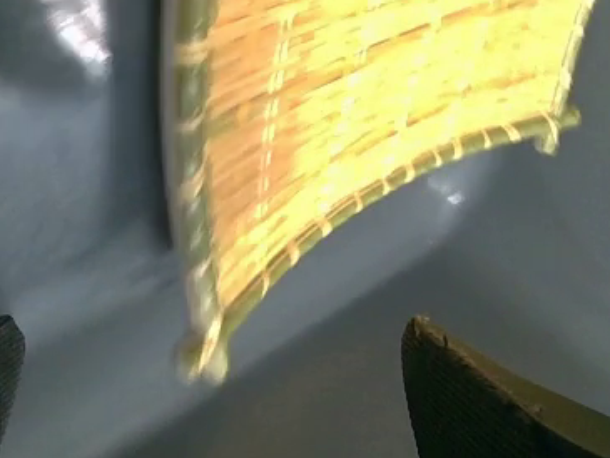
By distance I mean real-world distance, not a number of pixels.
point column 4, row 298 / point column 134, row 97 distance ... 5.6 centimetres
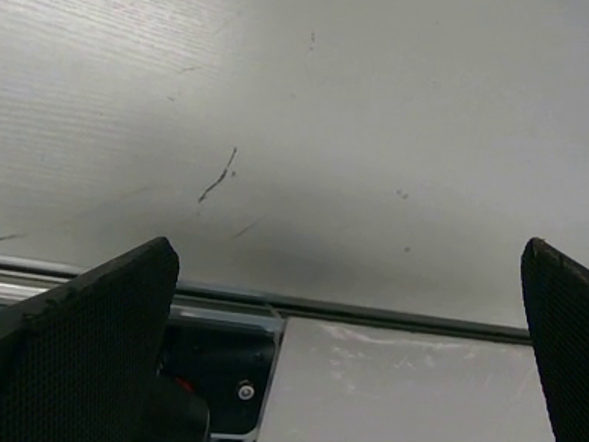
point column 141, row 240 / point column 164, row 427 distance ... 13.7 centimetres
